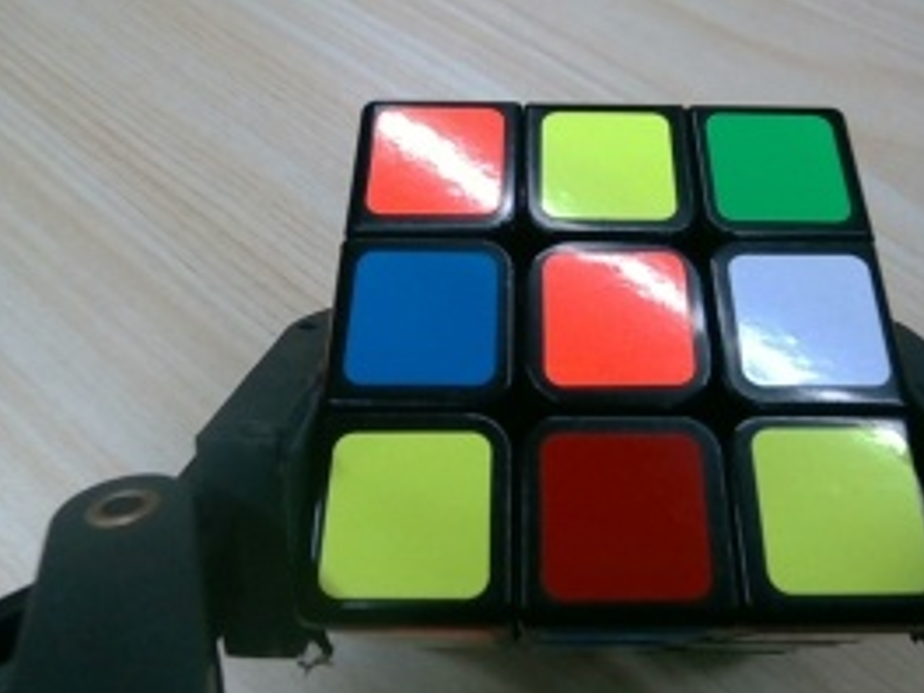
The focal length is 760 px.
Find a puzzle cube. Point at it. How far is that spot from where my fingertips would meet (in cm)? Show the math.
Where the fingertips would meet: at (583, 348), depth ≈ 11.2 cm
Puzzle cube: at (624, 358), depth ≈ 6.8 cm
Ahead = object depth - fingertip depth = 6.8 - 11.2 = -4.4 cm
Right of the fingertips ≈ 0.0 cm
Down from the fingertips ≈ -0.2 cm
Total distance = √(ahead² + right² + down²) = √((-4.4)² + 0.0² + (-0.2)²) = 4.4 cm
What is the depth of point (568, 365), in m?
0.067
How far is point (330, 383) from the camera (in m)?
0.067
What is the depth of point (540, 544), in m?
0.061
